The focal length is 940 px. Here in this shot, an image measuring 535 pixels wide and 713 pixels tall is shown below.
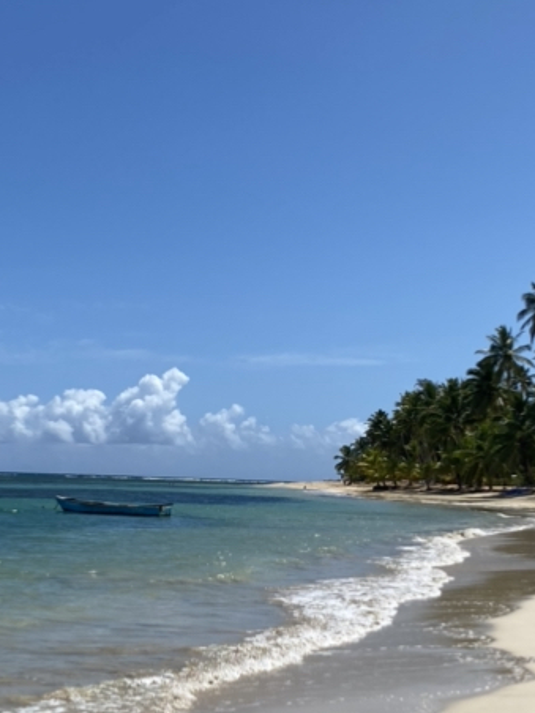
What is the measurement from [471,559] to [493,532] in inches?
593

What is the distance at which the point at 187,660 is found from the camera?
11.1m

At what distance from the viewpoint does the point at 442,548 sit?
32.0 meters

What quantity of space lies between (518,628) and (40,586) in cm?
960

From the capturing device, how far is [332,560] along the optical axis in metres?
26.8

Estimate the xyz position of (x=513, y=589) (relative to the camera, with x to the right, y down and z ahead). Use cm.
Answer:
(509, 492, 1921)

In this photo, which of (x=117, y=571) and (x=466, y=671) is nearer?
(x=466, y=671)

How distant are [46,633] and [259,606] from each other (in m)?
4.64

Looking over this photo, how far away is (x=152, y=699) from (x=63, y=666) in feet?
6.47

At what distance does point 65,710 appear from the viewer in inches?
337

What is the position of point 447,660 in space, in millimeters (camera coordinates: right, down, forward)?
(2230, 3827, 11431)

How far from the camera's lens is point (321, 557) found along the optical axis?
2793cm

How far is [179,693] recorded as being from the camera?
30.7 feet

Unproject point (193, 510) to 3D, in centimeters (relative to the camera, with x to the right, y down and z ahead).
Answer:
(-581, 1237, 7223)

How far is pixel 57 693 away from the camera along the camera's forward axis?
30.0 ft

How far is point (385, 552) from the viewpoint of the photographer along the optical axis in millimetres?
30115

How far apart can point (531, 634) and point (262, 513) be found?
54701 millimetres

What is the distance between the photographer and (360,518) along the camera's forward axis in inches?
2280

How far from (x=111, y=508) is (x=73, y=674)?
4773 centimetres
